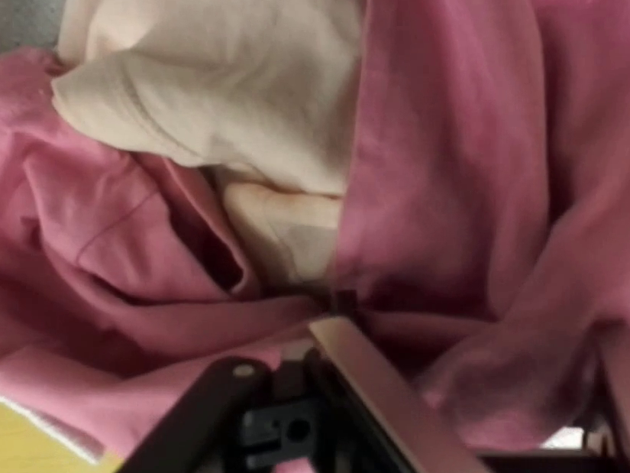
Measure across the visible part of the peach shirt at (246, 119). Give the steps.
Actual size ~ 8.8 cm
Opposite edges: (53, 105), (353, 128)
Size in the image = sqrt((353 - 53)**2 + (128 - 105)**2) = 301 px
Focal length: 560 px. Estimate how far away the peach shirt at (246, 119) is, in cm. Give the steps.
Depth = focal length * actual size / size in the image = 560 * 8.8 / 301 = 16.4 cm
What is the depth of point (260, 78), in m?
0.157
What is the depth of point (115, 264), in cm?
18.6
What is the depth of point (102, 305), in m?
0.191
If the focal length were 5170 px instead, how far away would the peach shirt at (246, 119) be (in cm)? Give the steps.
Depth = focal length * actual size / size in the image = 5170 * 8.8 / 301 = 151.1 cm
